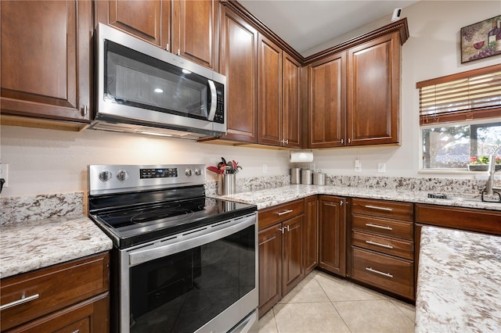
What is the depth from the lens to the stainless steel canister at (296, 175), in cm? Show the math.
Edge pixels: (295, 167), (295, 184)
Actual size across the line of sight ≈ 23.4 cm
Size in the image = 184 - 167 = 17 px
Focal length ≈ 210 px
Depth = focal length * actual size / size in the image = 210 * 23.4 / 17 = 289.1 cm
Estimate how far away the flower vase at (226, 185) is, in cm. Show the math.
Edge pixels: (227, 173), (227, 195)
Actual size across the line of sight ≈ 19.9 cm
Size in the image = 195 - 173 = 22 px
Depth = focal length * actual size / size in the image = 210 * 19.9 / 22 = 190.0 cm
